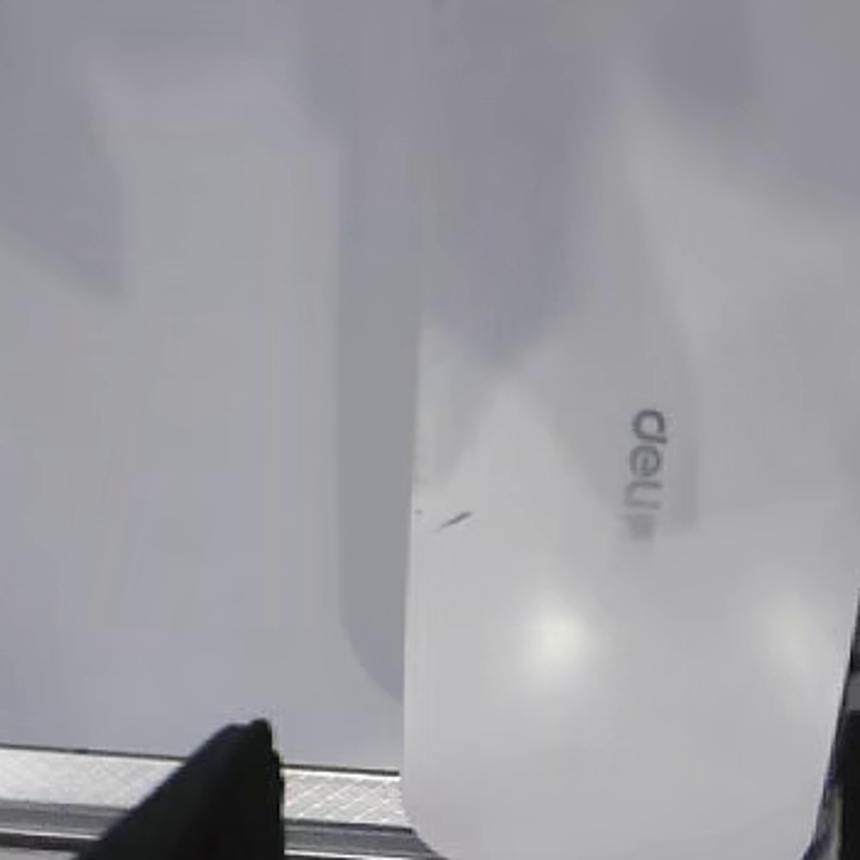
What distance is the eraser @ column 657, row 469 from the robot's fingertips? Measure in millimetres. 51 mm
